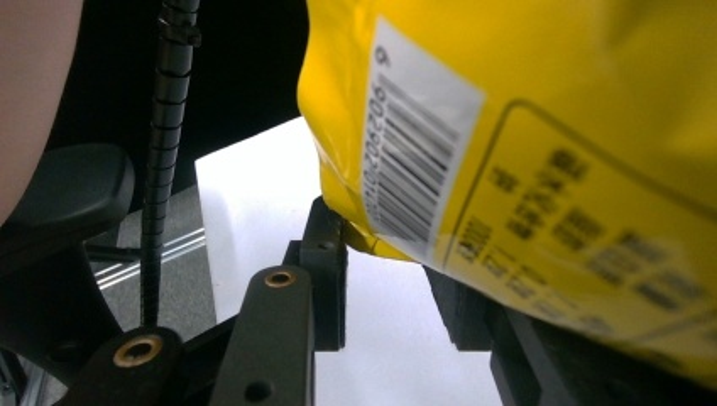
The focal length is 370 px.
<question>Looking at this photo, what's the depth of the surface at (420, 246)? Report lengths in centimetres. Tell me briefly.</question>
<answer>7.0 cm.</answer>
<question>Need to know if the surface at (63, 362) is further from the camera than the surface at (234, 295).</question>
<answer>yep</answer>
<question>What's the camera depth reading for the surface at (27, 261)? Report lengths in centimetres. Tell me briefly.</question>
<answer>Roughly 20.1 cm from the viewpoint.</answer>
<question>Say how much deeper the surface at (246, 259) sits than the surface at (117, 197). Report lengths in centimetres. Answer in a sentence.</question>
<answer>The surface at (246, 259) sits 4.8 cm further back.</answer>
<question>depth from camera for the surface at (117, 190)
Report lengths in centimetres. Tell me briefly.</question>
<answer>About 22.0 cm from the camera.</answer>
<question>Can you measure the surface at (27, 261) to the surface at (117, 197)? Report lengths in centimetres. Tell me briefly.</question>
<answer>About 5.5 cm apart.</answer>
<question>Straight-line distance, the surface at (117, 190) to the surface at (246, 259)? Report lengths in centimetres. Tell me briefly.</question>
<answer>~9.3 cm</answer>
